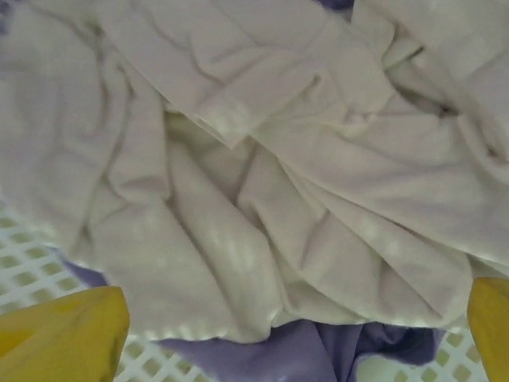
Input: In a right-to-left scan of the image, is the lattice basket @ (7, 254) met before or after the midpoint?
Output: after
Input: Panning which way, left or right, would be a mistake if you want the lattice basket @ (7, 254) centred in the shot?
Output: right
